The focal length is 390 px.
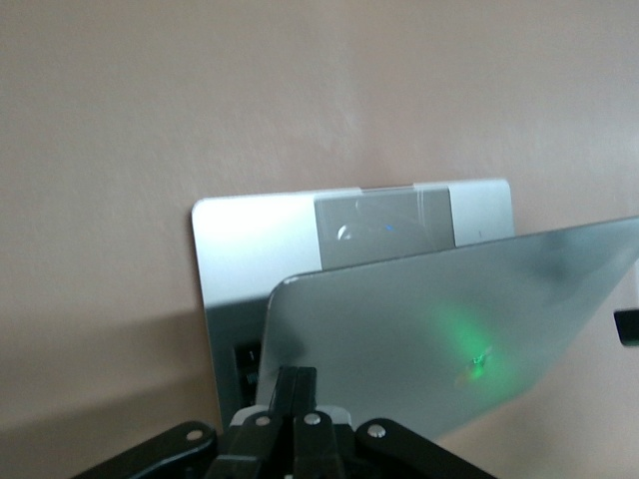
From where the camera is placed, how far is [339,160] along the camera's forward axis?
0.286m

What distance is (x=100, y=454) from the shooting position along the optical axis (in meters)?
0.208

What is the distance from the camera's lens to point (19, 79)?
0.194m

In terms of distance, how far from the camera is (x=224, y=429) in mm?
236

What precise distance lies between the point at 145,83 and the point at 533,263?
249 millimetres

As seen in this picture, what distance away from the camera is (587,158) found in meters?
0.454

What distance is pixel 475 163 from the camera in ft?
1.174

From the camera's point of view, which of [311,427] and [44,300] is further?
[44,300]

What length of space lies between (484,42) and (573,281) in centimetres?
24.0

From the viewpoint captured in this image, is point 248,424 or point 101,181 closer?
point 248,424

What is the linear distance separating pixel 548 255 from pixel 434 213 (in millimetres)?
109

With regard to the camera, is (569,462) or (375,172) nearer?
(375,172)

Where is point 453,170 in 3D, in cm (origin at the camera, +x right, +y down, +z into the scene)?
(11.7, -6.6, 34.4)

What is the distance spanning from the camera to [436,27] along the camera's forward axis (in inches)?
13.31

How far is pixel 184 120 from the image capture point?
0.764 feet

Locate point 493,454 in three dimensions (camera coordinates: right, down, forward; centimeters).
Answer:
(16.1, 19.9, 36.2)

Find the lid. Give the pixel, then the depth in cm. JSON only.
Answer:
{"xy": [449, 319], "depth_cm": 21.1}

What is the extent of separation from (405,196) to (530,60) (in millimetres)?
237
